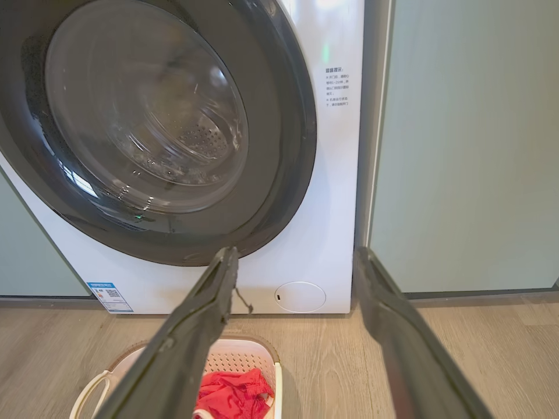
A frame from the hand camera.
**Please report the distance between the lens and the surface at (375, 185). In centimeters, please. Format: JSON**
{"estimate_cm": 48.0}

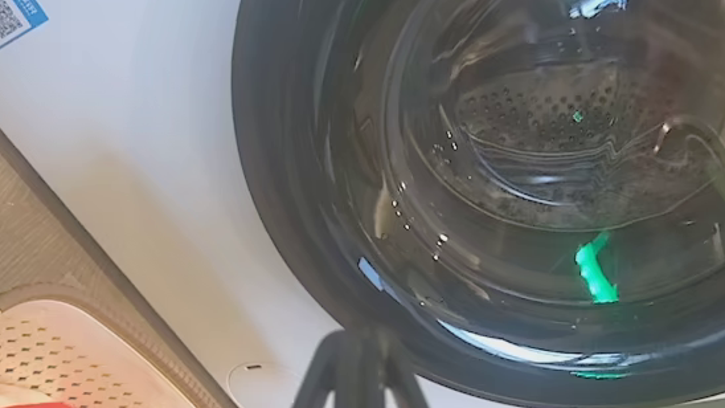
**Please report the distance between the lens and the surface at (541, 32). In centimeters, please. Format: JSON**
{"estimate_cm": 44.3}

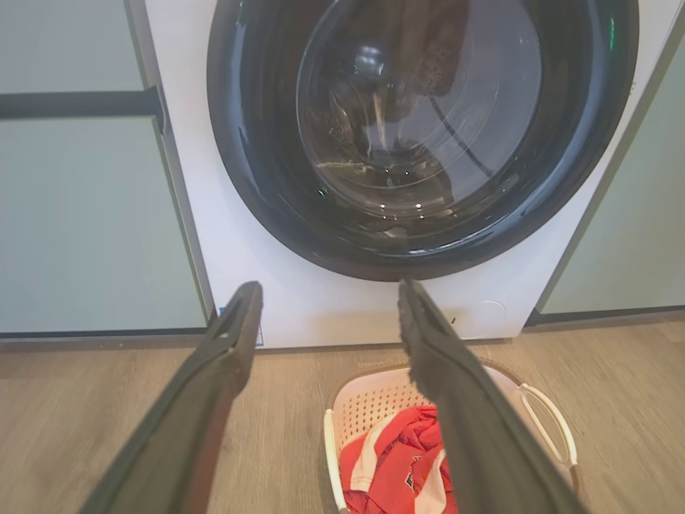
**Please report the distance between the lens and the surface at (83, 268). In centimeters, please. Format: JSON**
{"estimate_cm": 53.6}

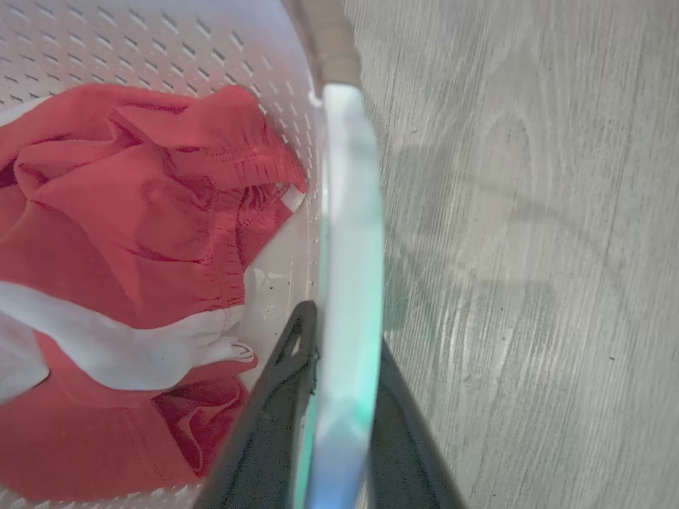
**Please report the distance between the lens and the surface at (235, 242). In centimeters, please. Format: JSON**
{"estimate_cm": 18.8}

